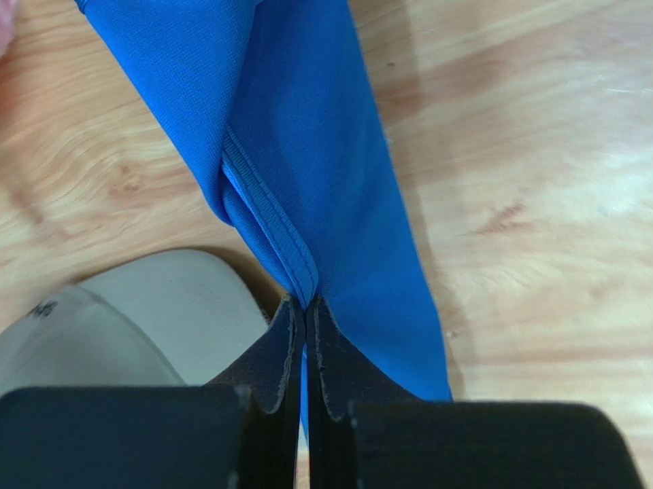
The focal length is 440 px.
Question: How much distance separates the camera from the napkin located at column 327, row 184?
[1] 86 mm
[2] 133 mm
[3] 56 mm
Answer: 2

Question: What depth would a depth sensor at the camera report for the surface at column 508, row 284?
[1] 140 mm
[2] 208 mm
Answer: 2

Question: Report the depth value at the surface at column 463, row 168.
[1] 384 mm
[2] 189 mm
[3] 780 mm
Answer: 2

Question: Is the surface at column 554, row 429 set back farther from the camera than the surface at column 349, row 53?
[1] No
[2] Yes
Answer: 1

